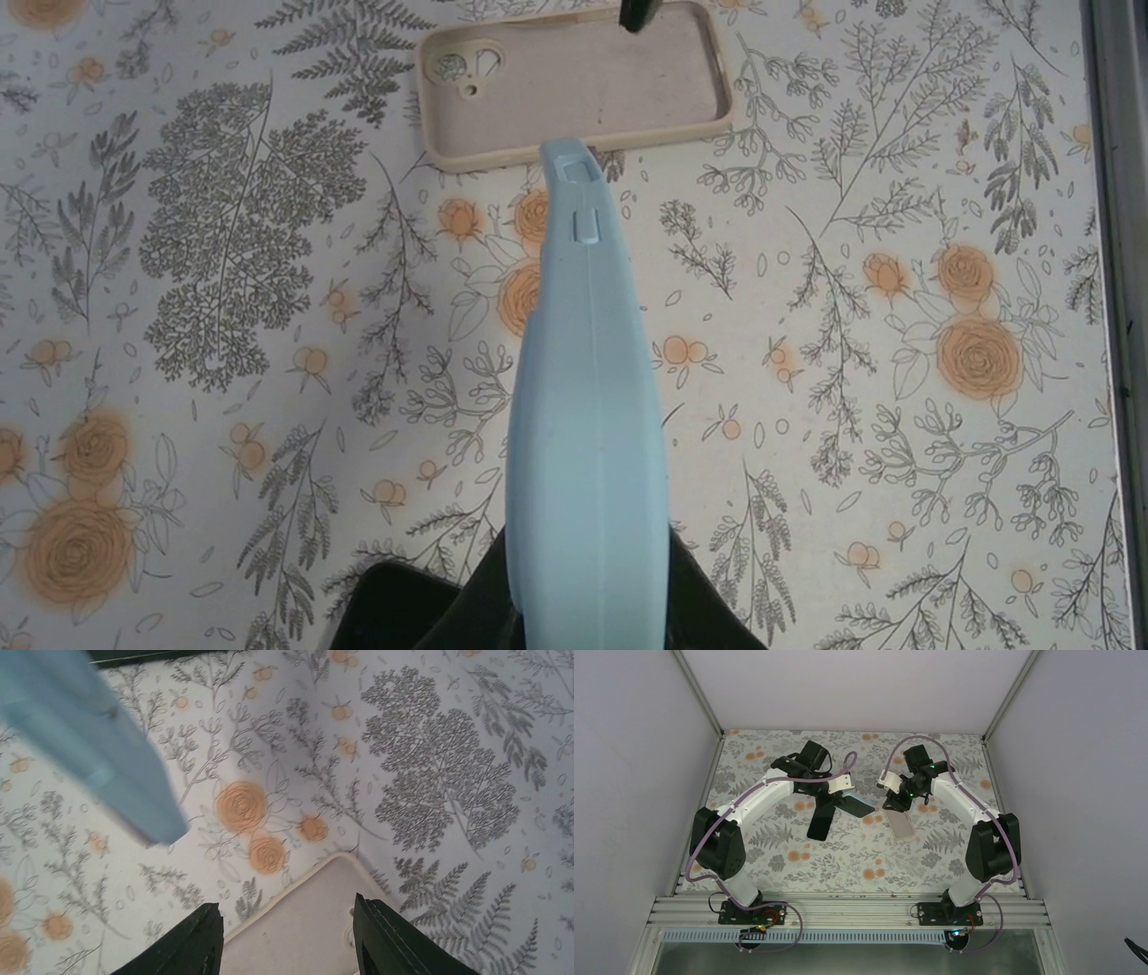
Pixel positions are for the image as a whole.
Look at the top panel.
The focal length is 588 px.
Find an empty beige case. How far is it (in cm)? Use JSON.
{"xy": [583, 84], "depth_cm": 29.5}
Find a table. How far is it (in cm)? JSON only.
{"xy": [881, 475], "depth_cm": 25.5}
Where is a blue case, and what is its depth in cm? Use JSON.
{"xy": [585, 407], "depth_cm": 6.2}
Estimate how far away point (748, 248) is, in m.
0.28
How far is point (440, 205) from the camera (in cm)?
28.0
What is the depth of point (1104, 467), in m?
0.26
